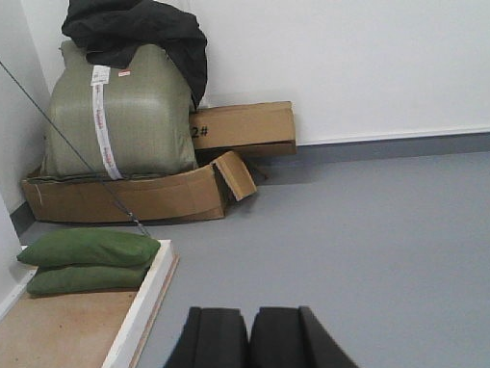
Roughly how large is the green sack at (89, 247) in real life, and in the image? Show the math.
Real size ≈ 45.2 cm
Opposite edges: (26, 248), (159, 246)
Size in pixels = sqrt((159 - 26)^2 + (248 - 246)^2) = 133 px
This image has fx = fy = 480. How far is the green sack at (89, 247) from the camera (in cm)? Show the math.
Depth = focal length * real size / size in pixels = 480 * 45.2 / 133 = 163.1 cm
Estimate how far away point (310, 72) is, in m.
2.25
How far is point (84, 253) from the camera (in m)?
1.61
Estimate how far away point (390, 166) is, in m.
2.32
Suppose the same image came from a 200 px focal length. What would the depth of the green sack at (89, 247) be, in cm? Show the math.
Depth = focal length * real size / size in pixels = 200 * 45.2 / 133 = 68.0 cm
